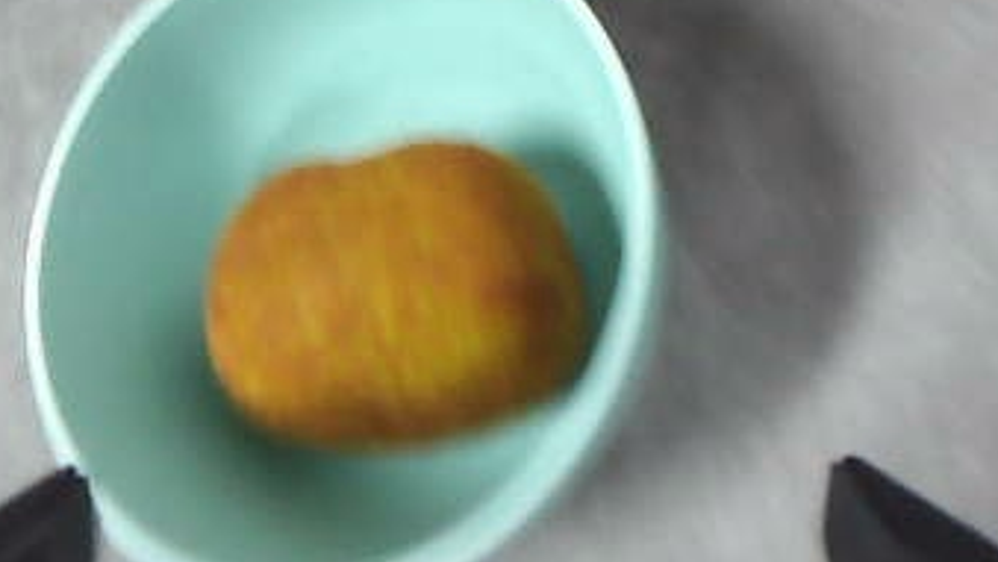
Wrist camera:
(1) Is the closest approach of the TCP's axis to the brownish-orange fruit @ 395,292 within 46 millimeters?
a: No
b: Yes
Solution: b: Yes
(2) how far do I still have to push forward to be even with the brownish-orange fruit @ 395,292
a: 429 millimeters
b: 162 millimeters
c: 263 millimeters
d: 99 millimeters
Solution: d: 99 millimeters
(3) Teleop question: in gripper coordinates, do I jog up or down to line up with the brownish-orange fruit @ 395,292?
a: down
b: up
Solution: a: down
